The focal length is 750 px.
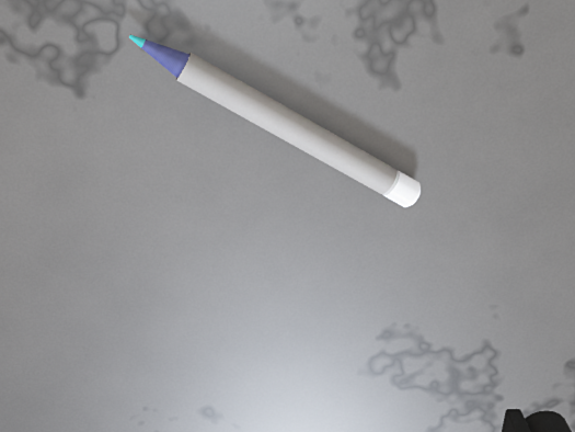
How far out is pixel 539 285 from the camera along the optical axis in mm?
251

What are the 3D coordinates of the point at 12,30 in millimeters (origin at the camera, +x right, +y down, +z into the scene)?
(-75, -51, 200)

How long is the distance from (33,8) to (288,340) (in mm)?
132

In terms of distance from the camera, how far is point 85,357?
0.251 metres

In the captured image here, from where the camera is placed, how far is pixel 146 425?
26.7cm

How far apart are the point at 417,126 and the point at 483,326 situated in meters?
0.077

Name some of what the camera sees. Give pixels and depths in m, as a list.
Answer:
- pen (284,123): 0.209 m

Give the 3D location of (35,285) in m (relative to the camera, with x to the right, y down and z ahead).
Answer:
(-0.081, 0.022, 0.237)

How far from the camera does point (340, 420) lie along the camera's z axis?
27.2cm

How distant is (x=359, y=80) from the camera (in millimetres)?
214

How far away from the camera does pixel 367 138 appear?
0.730ft

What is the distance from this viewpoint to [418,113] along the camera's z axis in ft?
0.722

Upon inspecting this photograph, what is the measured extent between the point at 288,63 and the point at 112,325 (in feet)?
0.343

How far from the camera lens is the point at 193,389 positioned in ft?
0.856
